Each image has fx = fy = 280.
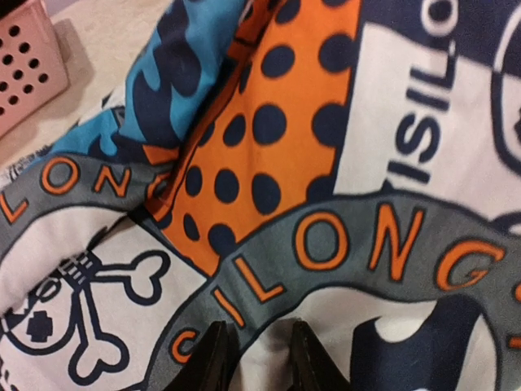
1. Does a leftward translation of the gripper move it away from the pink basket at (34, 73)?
No.
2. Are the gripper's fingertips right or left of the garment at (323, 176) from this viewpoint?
Left.
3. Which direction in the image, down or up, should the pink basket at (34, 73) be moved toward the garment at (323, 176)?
Down.
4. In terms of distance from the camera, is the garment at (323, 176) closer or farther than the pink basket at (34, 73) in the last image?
Closer.
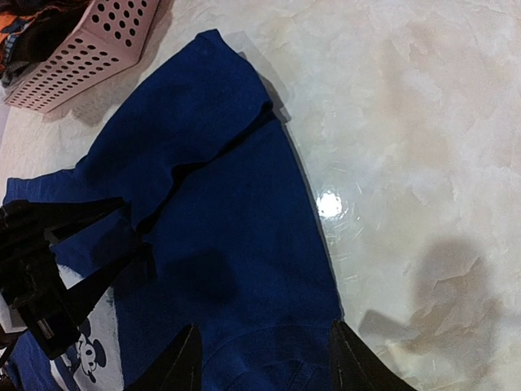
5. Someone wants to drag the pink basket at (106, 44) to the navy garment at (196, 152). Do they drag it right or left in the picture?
Right.
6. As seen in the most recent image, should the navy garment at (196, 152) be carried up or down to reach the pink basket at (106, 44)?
Up.
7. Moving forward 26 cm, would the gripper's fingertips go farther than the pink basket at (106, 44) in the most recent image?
Yes.
